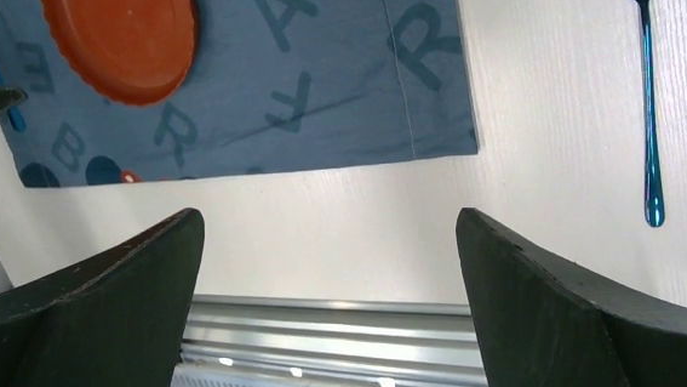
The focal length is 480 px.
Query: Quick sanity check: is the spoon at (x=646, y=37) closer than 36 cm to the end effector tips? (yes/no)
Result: Yes
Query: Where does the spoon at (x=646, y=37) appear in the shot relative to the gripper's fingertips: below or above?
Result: Above
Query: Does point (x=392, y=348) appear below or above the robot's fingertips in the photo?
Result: Below
